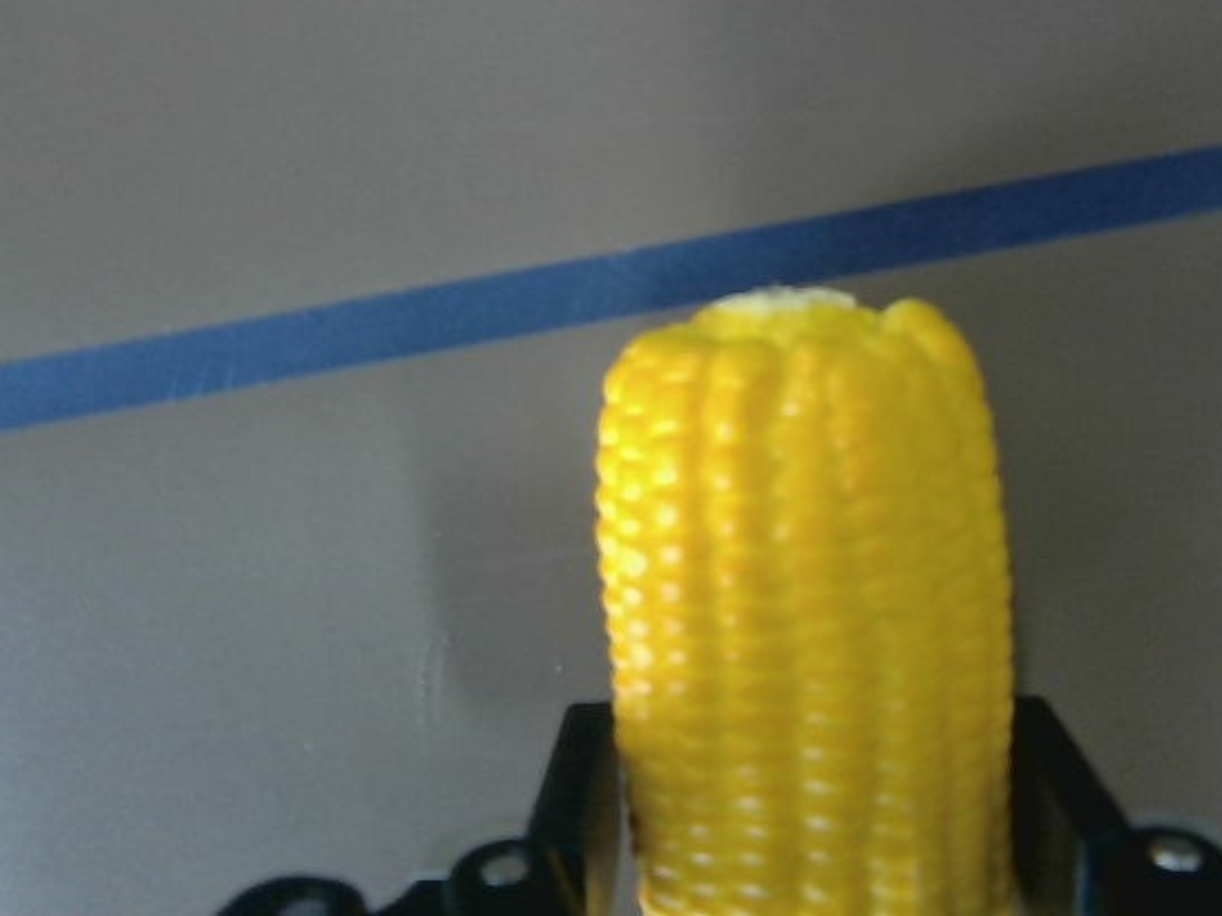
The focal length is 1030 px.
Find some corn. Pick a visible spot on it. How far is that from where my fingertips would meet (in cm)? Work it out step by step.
Where the fingertips would meet: at (800, 754), depth ~ 16.0 cm
Corn: at (800, 519), depth ~ 11.9 cm
Ahead = object depth - fingertip depth = 11.9 - 16.0 = -4.1 cm
Right of the fingertips ~ -0.3 cm
Down from the fingertips ~ -4.2 cm
Total distance = sqrt(ahead**2 + right**2 + down**2) = sqrt((-4.1)**2 + (-0.3)**2 + (-4.2)**2) = 5.9 cm
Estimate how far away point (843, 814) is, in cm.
12.2
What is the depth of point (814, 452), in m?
0.12
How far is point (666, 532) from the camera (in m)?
0.12
